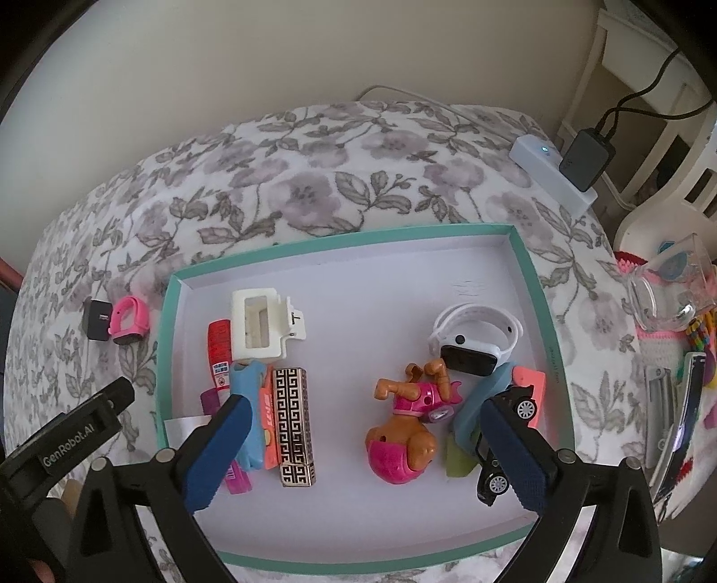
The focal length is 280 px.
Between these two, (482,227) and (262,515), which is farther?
(482,227)

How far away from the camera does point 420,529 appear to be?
0.145 meters

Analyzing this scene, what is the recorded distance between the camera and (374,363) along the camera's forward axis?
0.187m

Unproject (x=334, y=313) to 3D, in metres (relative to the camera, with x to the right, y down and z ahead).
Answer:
(-0.021, -0.002, 0.201)

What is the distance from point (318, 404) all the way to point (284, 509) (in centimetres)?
8.4

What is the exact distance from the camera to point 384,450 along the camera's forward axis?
0.445ft

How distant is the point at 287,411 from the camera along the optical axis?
16.3 centimetres

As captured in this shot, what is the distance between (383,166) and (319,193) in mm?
74

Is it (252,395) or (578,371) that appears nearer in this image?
(252,395)

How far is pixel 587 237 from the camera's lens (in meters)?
0.221

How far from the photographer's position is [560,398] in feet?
0.492

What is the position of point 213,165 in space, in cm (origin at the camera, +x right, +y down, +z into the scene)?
(-19.4, -19.6, 28.1)

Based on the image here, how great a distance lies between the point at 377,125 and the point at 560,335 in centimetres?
30.8

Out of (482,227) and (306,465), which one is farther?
(482,227)

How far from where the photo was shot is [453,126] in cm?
28.4

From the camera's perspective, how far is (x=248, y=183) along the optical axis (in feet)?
0.851

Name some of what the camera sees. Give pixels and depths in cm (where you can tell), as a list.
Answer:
- white power strip (554, 175): 22.1 cm
- tray (533, 287): 17.8 cm
- charger (97, 319)
- white clip (265, 325): 17.6 cm
- glass mug (668, 283)
- white watch (475, 341)

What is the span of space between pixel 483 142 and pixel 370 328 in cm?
27.6
